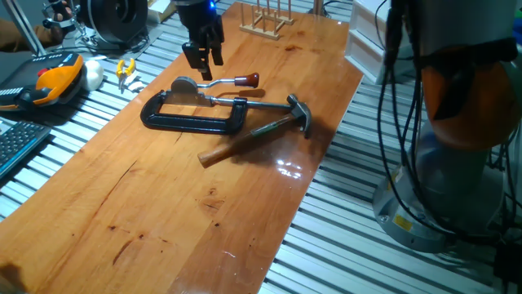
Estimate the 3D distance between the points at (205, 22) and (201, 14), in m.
0.018
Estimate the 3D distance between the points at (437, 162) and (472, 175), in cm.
5.9
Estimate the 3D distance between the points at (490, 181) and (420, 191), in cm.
11.9
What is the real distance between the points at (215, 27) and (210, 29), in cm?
5.0
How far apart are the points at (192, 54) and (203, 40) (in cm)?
4.3
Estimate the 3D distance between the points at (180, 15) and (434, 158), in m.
0.544
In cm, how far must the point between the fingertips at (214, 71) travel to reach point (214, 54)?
3.9
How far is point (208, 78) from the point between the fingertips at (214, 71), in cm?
4.2
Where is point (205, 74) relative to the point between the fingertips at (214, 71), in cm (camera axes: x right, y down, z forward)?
-1.2, 1.5, -4.1
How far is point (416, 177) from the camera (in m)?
0.679
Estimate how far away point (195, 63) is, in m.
0.773
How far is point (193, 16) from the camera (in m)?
0.722
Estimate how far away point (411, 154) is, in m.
0.693
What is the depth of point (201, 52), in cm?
77.9
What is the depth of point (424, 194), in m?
0.678
